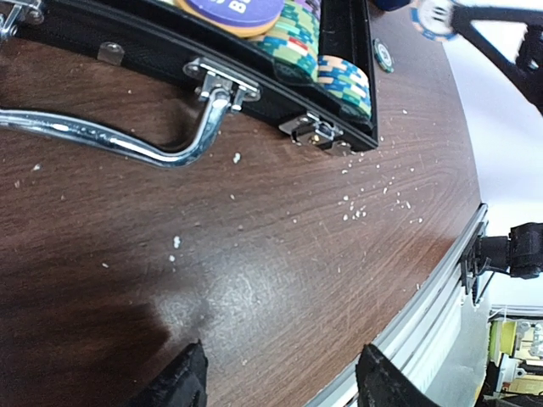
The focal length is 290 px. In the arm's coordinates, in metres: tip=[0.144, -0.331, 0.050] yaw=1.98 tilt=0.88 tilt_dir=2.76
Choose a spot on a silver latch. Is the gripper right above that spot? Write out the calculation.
Silver latch: at (308, 131)
Where the gripper would land: (223, 333)
Gap right in the picture ≈ 0.030 m
Gap up in the picture ≈ 0.098 m
Picture right, in the arm's axes = (cos(yaw), sin(yaw)) = (cos(1.98), sin(1.98)) = (-0.398, 0.917)
Picture up, in the arm's axes = (-sin(yaw), cos(yaw)) = (-0.917, -0.398)
Move = gap right × picture right + gap up × picture up = 0.030 × (-0.398, 0.917) + 0.098 × (-0.917, -0.398) = (-0.102, -0.011) m
Goal = tip + move = (0.144, -0.331) + (-0.102, -0.011) = (0.042, -0.342) m
Length of the move = √((-0.102)² + (-0.011)²) = 0.103 m
Lined up (within 0.02 m)? 0.103 ≥ 0.02, so no
